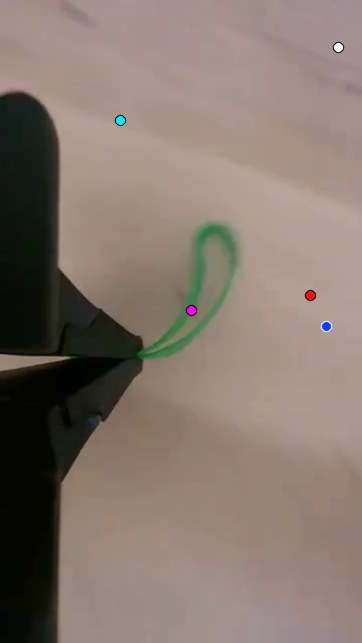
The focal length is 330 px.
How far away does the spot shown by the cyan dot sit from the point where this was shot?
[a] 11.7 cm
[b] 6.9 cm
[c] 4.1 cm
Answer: [a]
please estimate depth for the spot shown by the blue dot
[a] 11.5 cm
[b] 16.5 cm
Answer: [a]
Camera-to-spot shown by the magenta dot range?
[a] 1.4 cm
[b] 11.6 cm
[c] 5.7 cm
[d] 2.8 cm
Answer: [b]
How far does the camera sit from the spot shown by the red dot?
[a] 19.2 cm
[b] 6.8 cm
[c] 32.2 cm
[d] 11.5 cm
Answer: [d]
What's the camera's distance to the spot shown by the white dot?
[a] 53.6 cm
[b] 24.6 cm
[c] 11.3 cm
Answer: [c]
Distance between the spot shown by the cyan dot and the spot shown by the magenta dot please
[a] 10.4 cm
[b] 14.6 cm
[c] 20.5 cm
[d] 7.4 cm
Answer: [d]
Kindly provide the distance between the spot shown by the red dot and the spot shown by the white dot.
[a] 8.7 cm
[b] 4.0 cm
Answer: [a]
